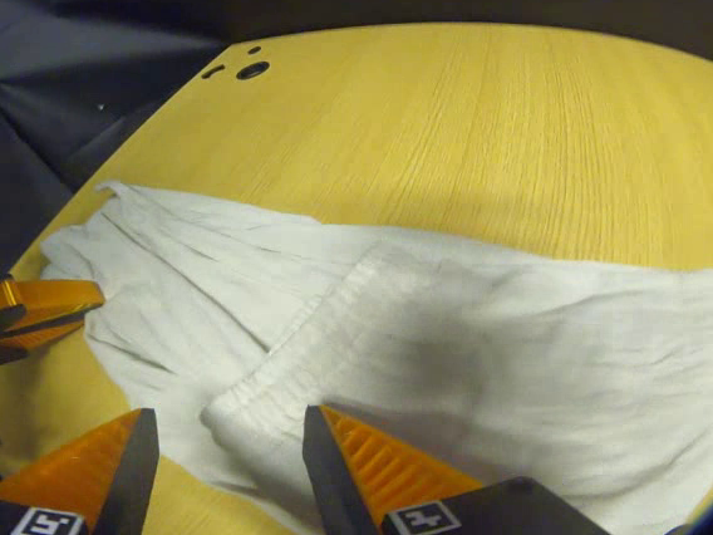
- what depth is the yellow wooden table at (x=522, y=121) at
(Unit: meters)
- Looks like 0.317 meters.
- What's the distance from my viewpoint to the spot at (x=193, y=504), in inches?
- Estimated at 7.4 inches.
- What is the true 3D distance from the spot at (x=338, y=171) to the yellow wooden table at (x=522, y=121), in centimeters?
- Around 17.9 centimeters.
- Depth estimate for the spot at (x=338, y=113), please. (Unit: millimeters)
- Somewhere near 397 millimeters.
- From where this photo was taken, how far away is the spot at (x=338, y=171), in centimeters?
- Its depth is about 34.4 centimeters.
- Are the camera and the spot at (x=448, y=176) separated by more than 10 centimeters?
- yep
